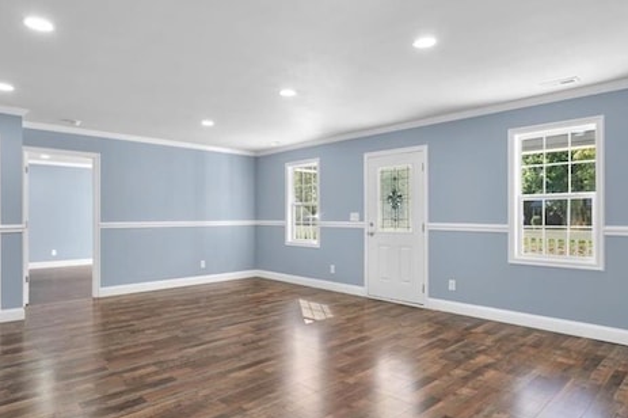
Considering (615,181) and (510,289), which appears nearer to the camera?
(615,181)

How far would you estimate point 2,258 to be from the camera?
15.9ft

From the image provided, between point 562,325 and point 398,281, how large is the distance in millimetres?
2069

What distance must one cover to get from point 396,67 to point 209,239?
16.6 ft

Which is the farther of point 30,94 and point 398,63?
point 30,94

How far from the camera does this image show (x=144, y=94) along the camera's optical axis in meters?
4.34

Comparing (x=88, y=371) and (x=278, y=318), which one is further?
(x=278, y=318)

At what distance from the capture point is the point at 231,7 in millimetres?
2514

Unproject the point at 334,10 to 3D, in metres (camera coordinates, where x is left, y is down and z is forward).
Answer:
(-0.13, -1.21, 2.54)

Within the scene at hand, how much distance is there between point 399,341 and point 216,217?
4605 millimetres

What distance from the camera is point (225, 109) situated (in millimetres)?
4956

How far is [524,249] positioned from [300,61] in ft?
10.6

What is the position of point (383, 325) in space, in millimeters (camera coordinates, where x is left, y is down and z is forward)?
(-776, 1299, 4606)

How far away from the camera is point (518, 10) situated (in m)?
2.55

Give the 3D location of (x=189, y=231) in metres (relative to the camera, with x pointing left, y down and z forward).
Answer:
(2.18, 0.39, 7.22)

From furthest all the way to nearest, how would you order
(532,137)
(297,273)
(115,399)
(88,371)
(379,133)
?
(297,273) > (379,133) > (532,137) > (88,371) > (115,399)

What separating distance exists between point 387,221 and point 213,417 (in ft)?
13.2

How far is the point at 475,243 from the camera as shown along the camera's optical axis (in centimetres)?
498

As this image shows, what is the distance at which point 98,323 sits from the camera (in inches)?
185

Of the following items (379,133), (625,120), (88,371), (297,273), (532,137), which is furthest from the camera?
(297,273)

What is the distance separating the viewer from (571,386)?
2.95 meters

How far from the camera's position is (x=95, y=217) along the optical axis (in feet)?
20.4

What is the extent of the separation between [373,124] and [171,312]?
369 centimetres
